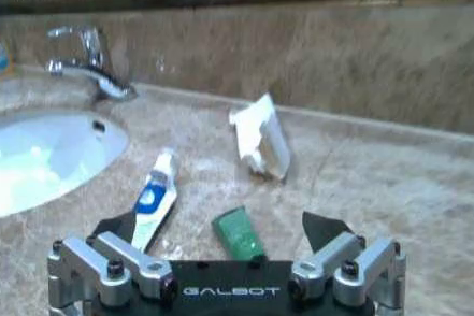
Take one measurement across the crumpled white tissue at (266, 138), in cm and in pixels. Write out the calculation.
Real size: about 6.1 cm
Endpoints: (237, 149), (283, 133)
Size in pixels = sqrt((283 - 237)^2 + (149 - 133)^2) = 49 px
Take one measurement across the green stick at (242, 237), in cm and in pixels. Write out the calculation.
Real size: about 3.2 cm
Endpoints: (223, 246), (256, 231)
Size in pixels = sqrt((256 - 223)^2 + (246 - 231)^2) = 36 px
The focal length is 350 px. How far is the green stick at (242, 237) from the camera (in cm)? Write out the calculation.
Distance = focal length * real size / size in pixels = 350 * 3.2 / 36 = 31.1 cm
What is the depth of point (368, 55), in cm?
48.6
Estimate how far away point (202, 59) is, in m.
0.68
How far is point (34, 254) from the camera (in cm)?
35.9
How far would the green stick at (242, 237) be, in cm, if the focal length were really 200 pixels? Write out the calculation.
Distance = focal length * real size / size in pixels = 200 * 3.2 / 36 = 17.8 cm
